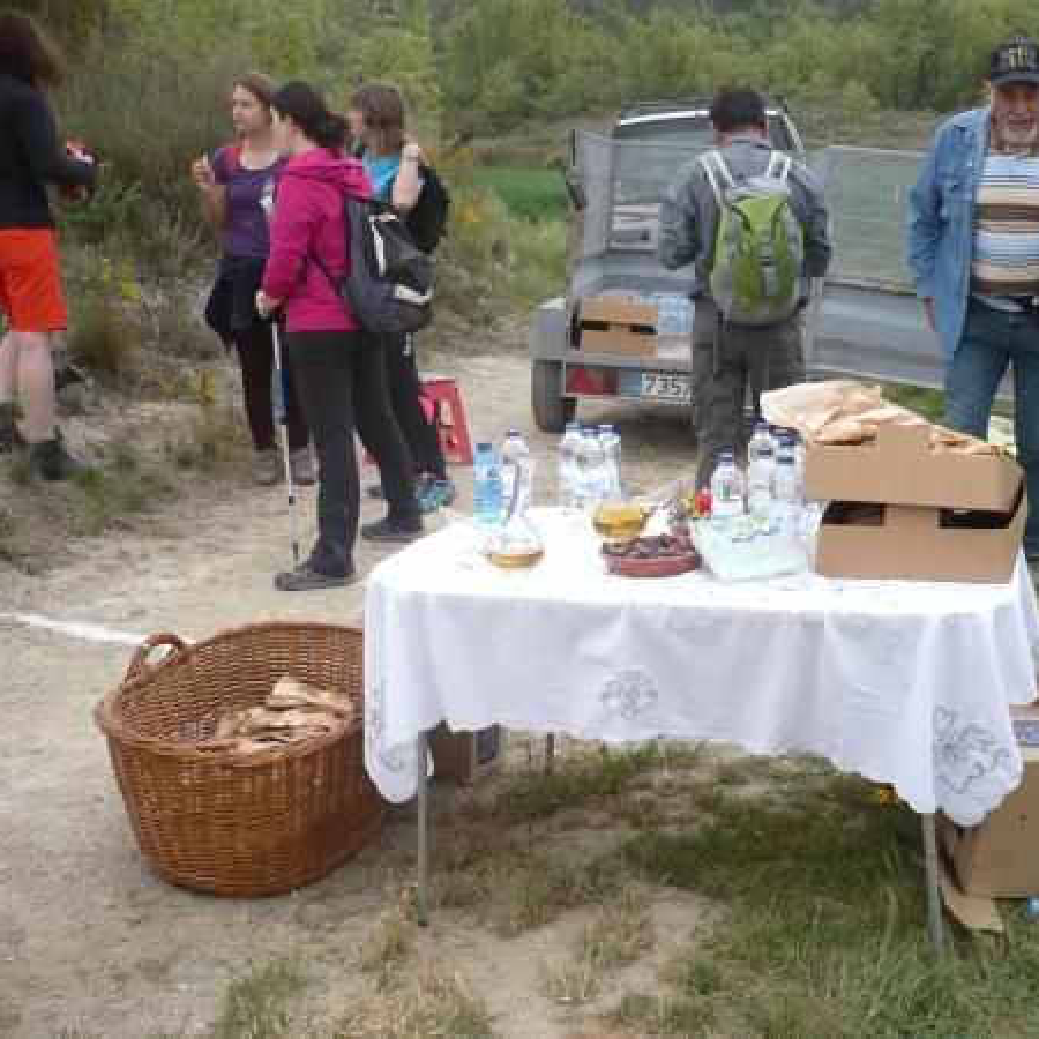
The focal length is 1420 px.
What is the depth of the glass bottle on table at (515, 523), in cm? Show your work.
Edges: (531, 463), (492, 564)
True size ≈ 24.9 cm
Apparent size = √((531 - 492)² + (564 - 463)²) = 108 px
Depth = focal length × true size / apparent size = 1420 × 24.9 / 108 = 327.4 cm
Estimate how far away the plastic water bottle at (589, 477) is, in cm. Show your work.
Edges: (590, 427), (590, 517)
True size ≈ 24.2 cm
Apparent size = 517 - 427 = 90 px
Depth = focal length × true size / apparent size = 1420 × 24.2 / 90 = 381.8 cm
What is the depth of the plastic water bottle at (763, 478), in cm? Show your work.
Edges: (762, 450), (759, 514)
True size ≈ 16.0 cm
Apparent size = √((762 - 759)² + (514 - 450)²) = 64 px
Depth = focal length × true size / apparent size = 1420 × 16.0 / 64 = 355.0 cm
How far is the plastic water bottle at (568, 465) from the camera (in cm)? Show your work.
Edges: (571, 422), (565, 507)
True size ≈ 23.1 cm
Apparent size = √((571 - 565)² + (507 - 422)²) = 85 px
Depth = focal length × true size / apparent size = 1420 × 23.1 / 85 = 385.9 cm
